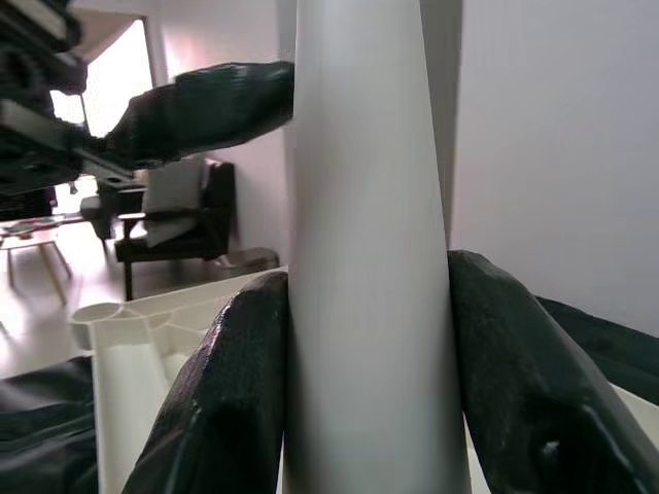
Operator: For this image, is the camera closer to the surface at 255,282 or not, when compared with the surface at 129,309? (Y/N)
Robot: Y
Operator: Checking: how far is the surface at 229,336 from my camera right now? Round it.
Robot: approximately 7 centimeters
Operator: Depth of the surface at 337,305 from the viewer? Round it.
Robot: approximately 7 centimeters
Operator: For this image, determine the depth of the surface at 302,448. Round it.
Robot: approximately 7 centimeters
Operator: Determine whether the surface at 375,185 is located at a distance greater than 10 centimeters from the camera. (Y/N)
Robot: N
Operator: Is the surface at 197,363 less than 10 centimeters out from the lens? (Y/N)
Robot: Y
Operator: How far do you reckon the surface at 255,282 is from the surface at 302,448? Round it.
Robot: approximately 3 centimeters
